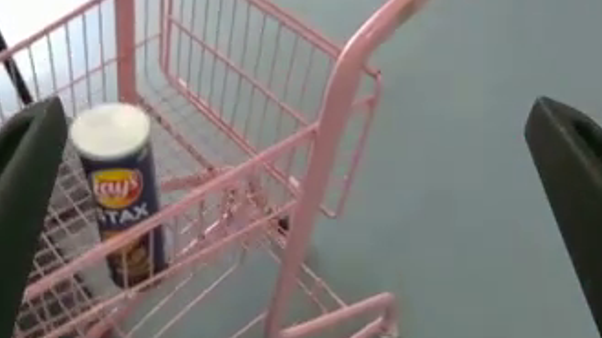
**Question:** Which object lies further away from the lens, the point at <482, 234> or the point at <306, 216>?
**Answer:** The point at <482, 234> sits farther back.

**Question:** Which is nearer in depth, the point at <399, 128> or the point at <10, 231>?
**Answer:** It's the point at <10, 231>.

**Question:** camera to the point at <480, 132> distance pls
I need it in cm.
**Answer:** 156 cm.

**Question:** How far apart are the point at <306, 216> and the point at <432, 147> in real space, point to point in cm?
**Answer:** My estimate is 93 cm.

